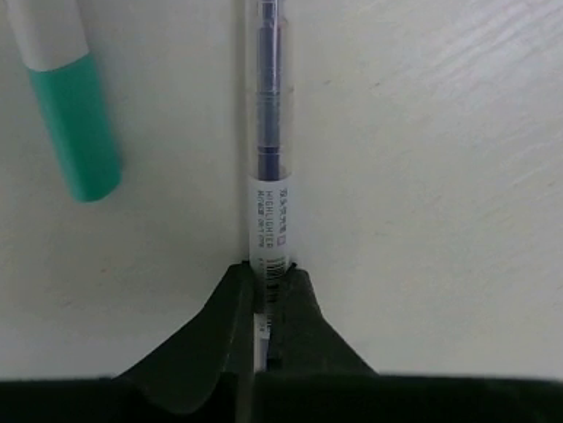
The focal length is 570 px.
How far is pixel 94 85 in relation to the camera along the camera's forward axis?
117 mm

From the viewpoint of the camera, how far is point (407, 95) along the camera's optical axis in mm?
126

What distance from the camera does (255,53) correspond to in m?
0.117

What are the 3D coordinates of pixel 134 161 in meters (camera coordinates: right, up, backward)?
(-0.033, 0.011, -0.130)

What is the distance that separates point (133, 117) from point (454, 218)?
3.24 inches

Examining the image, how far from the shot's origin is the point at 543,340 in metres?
0.173

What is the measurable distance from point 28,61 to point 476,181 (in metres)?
0.103

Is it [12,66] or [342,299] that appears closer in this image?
[12,66]

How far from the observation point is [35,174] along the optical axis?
0.131 meters

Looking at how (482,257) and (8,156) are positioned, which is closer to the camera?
(8,156)

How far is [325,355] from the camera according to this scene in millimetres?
87

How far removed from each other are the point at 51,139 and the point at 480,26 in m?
0.093

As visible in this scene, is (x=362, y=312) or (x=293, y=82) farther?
(x=362, y=312)

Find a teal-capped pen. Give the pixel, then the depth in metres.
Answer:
(60, 78), 0.111 metres

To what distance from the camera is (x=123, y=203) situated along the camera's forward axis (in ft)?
0.447

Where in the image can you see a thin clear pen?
(267, 78)

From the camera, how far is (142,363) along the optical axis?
0.277 ft

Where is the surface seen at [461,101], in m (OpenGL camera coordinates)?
(0.041, 0.025, -0.128)
